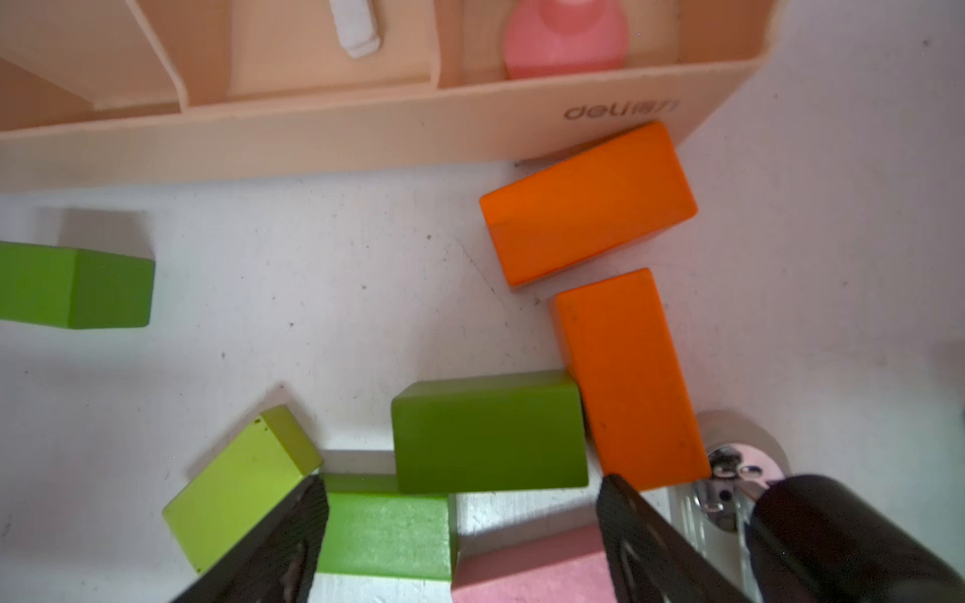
Estimate how far from the lens the darker green block at (488, 430) is. In cm, please. Roughly is fine. Spell it out. eleven centimetres
Does this frame include the upright orange block? Reply YES or NO. YES
